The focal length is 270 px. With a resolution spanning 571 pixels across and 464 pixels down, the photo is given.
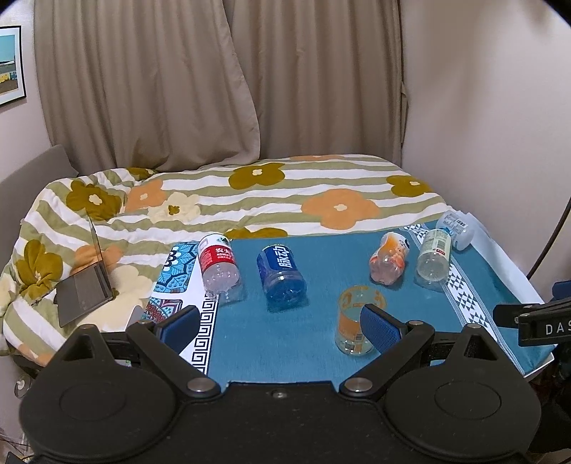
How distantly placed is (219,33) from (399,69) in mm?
1002

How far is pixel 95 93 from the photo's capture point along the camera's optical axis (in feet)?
3.558

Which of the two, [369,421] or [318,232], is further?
[318,232]

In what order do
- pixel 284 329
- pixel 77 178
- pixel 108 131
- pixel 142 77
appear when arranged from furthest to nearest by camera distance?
1. pixel 108 131
2. pixel 142 77
3. pixel 77 178
4. pixel 284 329

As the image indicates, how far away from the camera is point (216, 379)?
1.032 ft

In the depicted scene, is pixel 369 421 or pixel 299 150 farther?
pixel 299 150

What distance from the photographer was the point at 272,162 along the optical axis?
130.2cm

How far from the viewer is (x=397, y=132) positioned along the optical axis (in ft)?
4.565

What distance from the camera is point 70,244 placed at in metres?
0.826

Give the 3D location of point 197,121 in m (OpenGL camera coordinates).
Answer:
(-0.460, 0.697, -1.312)

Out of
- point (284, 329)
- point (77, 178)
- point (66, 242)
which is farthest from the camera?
point (77, 178)

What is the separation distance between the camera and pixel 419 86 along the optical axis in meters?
1.088

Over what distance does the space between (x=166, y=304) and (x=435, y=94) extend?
1414mm

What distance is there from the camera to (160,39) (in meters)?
0.981

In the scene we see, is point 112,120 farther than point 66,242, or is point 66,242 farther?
point 112,120

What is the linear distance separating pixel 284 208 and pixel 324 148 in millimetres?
740

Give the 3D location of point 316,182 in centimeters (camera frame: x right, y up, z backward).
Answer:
(15.8, 28.3, -113.8)

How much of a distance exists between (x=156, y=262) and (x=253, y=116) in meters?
0.882

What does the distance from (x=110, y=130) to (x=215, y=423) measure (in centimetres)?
174.5

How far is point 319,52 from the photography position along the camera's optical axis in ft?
3.844

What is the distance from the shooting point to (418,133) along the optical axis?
4.051ft

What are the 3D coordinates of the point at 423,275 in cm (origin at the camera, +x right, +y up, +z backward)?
(24.8, -4.8, -41.3)

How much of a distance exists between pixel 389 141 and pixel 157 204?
1.372m
